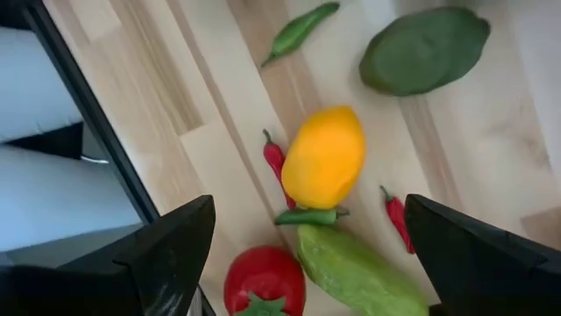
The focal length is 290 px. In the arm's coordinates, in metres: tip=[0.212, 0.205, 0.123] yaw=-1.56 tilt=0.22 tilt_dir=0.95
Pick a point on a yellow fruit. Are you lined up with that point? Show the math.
Yellow fruit: at (323, 158)
Where the gripper would land: (322, 160)
Gap right in the picture ≈ 0.001 m
Gap up in the picture ≈ 0.001 m
Picture right, in the arm's axes = (cos(yaw), sin(yaw)) = (cos(-1.56), sin(-1.56)) = (0.011, -1.000)
Picture up, in the arm's axes = (-sin(yaw), cos(yaw)) = (1.000, 0.011)
Move = gap right × picture right + gap up × picture up = 0.001 × (0.011, -1.000) + 0.001 × (1.000, 0.011) = (0.001, -0.001) m
Goal = tip + move = (0.212, 0.205) + (0.001, -0.001) = (0.213, 0.204) m
Distance to move = √(0.001² + (-0.001)²) = 0.001 m
Lined up (within 0.02 m)? 0.001 < 0.02, so yes
